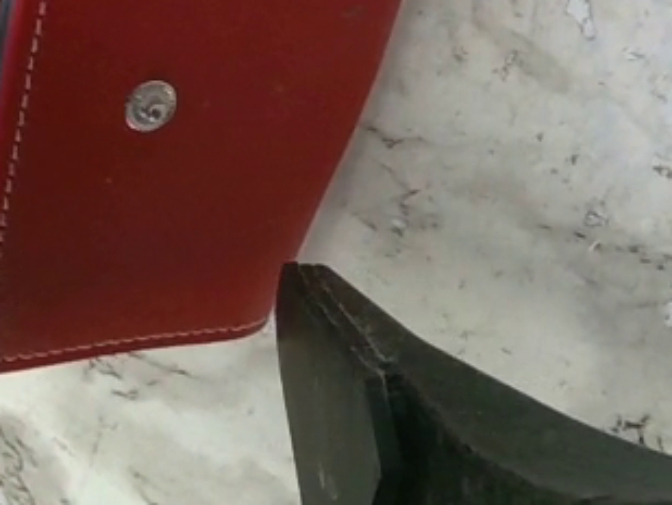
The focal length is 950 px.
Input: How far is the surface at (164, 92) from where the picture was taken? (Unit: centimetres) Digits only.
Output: 14.3
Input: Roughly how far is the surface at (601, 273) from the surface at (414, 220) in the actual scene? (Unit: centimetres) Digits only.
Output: 3.5
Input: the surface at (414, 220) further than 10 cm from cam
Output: Yep.
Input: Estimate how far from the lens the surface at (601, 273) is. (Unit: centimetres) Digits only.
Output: 18.7
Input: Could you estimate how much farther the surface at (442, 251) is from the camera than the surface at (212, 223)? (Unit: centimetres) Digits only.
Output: 2.6
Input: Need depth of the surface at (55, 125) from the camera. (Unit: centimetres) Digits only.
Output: 13.4
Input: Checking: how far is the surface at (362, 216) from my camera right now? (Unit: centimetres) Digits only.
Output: 19.7
